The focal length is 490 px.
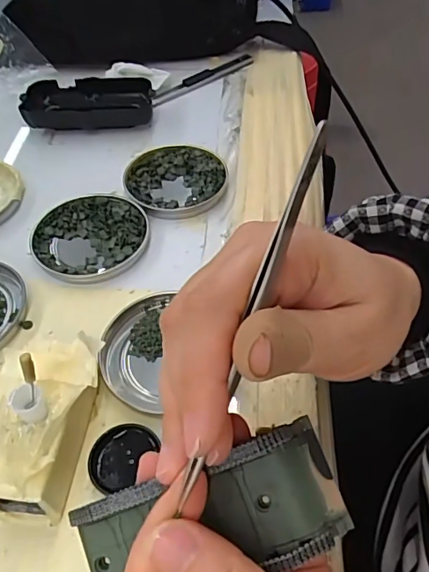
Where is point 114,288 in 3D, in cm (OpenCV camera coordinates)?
(-6.5, 0.2, 32.5)

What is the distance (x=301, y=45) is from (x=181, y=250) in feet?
1.04

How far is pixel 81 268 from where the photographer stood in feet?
1.10

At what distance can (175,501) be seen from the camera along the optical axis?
163mm

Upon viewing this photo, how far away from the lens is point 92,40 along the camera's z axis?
0.53 metres

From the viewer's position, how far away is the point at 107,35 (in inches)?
20.54

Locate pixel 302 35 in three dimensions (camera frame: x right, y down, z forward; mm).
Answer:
(94, -266, 516)

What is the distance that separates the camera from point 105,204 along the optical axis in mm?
362

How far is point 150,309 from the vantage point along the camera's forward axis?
1.024 feet

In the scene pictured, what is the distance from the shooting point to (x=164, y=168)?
0.40 metres

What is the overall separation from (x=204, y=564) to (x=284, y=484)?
3.9 centimetres

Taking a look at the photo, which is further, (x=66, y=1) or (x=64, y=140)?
(x=66, y=1)

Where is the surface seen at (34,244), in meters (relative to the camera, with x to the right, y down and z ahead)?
(-0.124, -0.029, 0.345)

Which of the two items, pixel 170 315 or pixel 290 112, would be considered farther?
pixel 290 112

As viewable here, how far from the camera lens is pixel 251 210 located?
359 mm

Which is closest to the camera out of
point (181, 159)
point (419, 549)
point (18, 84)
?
point (419, 549)

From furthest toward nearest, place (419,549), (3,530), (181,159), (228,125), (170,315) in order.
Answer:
(228,125) > (181,159) > (419,549) > (3,530) > (170,315)

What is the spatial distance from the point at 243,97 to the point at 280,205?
0.16 metres

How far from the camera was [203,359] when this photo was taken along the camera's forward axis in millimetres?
146

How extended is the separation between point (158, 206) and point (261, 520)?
25.0 cm

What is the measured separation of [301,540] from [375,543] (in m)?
0.23

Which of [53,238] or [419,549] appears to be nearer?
[419,549]

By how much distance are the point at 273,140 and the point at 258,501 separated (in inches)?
12.32
